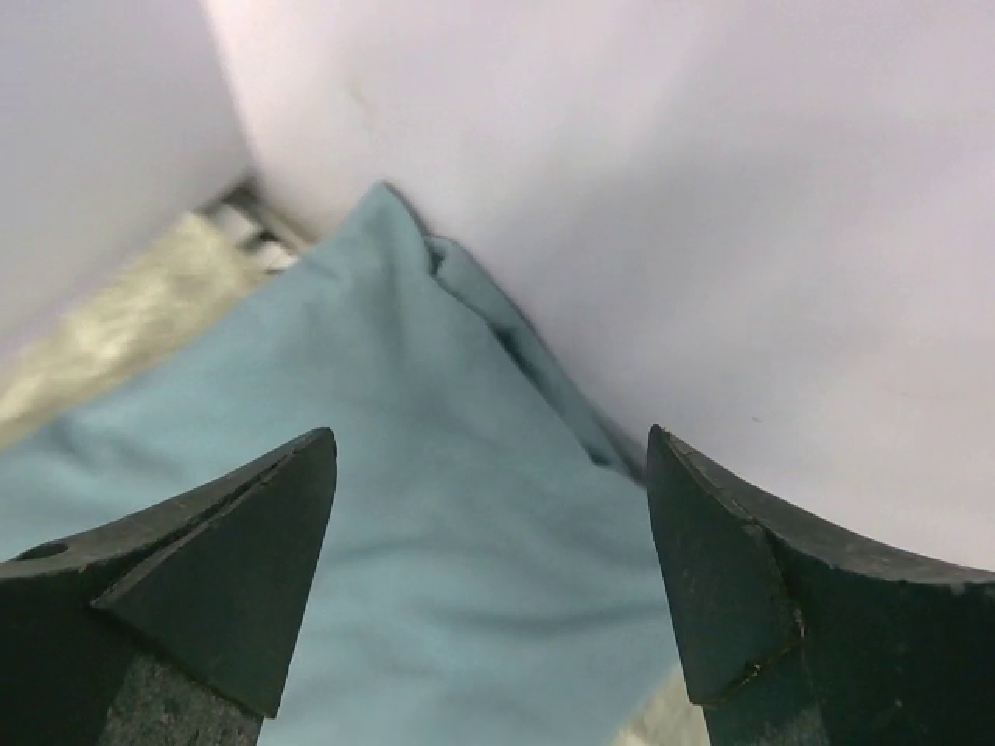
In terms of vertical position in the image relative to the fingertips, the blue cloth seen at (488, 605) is further down.
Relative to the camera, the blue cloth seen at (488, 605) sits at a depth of 254mm.
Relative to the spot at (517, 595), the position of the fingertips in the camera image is higher.
